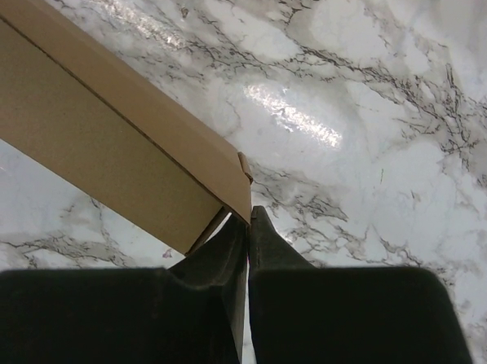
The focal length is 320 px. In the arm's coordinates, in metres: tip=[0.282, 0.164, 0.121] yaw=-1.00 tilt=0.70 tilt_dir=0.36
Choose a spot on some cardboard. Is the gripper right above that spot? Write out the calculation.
Cardboard: pixel (78, 111)
Spot straight below the gripper: (232, 170)
Error right in the image: about -0.072 m
Error up in the image: about 0.047 m
Image right, in the arm's axes = (cos(yaw), sin(yaw)) = (cos(-1.00), sin(-1.00)) = (0.540, -0.841)
Image up, in the arm's axes = (-sin(yaw), cos(yaw)) = (0.841, 0.540)
Move = error right * image right + error up * image up = -0.072 * (0.540, -0.841) + 0.047 * (0.841, 0.540) = (0.001, 0.086) m
New position = tip + move = (0.282, 0.164) + (0.001, 0.086) = (0.283, 0.250) m
Length of the move = sqrt(0.001^2 + 0.086^2) = 0.086 m
Lined up (within 0.02 m)? 0.086 >= 0.02, so no
